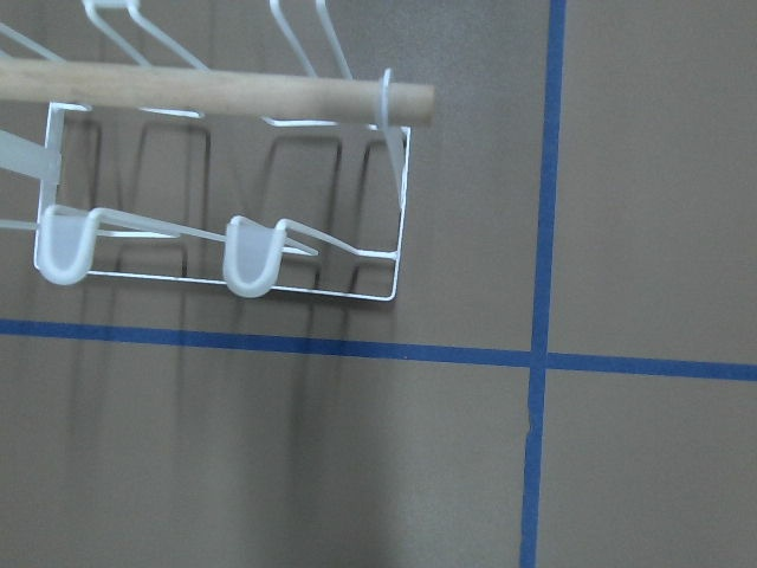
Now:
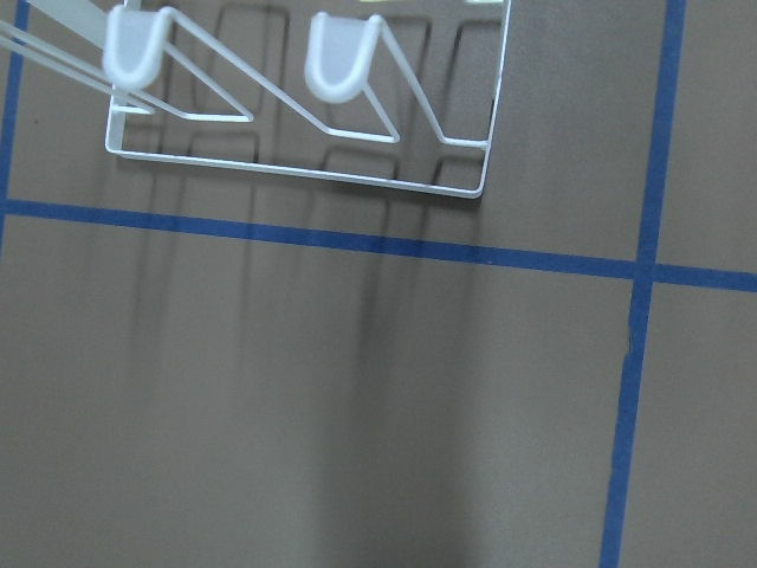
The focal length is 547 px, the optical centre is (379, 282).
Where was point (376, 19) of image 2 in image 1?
[282, 224]
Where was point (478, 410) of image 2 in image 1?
[402, 492]
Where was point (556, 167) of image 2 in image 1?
[458, 271]
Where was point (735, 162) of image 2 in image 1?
[607, 263]
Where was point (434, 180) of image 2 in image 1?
[352, 285]
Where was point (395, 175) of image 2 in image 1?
[317, 281]
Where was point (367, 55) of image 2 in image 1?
[275, 257]
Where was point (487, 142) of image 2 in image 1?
[397, 253]
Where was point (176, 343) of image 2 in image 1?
[114, 448]
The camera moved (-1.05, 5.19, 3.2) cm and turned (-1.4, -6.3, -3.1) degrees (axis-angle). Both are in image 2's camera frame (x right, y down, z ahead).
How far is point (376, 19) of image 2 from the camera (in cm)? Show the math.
In image 1: (282, 224)
Lens distortion: small
With the camera's turn undone = (282, 224) rotated by (1.4, 6.3, 3.1) degrees = (346, 208)
Parallax in y = 208 - 19 = 189 px
Pixels from centre = 208 - 282 = -74 px
Depth = (focal length × move down - pixels from centre × move ahead) / parallax = (547 × 5.19 - (-74) × 3.2) / 189 = (2838.93 - (-236.8)) / 189 = 3075.73 / 189 = 16.3 cm
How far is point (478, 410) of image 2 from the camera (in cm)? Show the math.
In image 1: (402, 492)
Lens distortion: small
With the camera's turn undone = (402, 492) rotated by (1.4, 6.3, 3.1) degrees = (451, 481)
Parallax in y = 481 - 410 = 71 px
Pixels from centre = 481 - 282 = 199 px
Depth = (focal length × move down - pixels from centre × move ahead) / parallax = (547 × 5.19 - 199 × 3.2) / 71 = (2838.93 - 636.8) / 71 = 2202.13 / 71 = 31.0 cm
